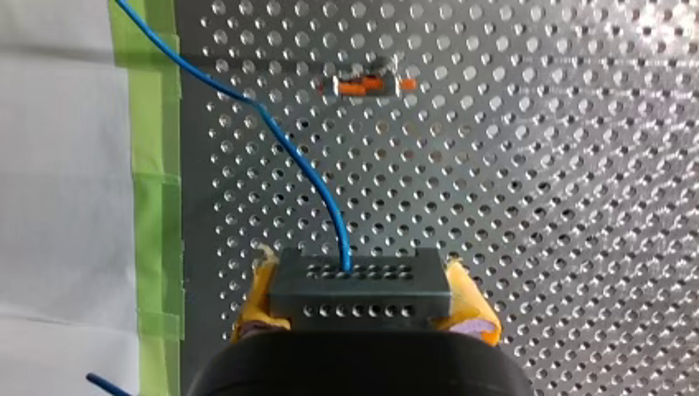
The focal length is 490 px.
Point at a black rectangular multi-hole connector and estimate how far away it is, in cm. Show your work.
Location: (391, 296)
Opposite edges: (269, 289), (449, 289)
Size in the image = 449 − 269 = 180 px
Real size ≈ 4.0 cm
Distance = focal length × real size / size in the image = 490 × 4.0 / 180 = 10.9 cm
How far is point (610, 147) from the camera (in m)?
0.352
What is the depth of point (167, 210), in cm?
40.7
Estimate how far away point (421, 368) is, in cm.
7.6
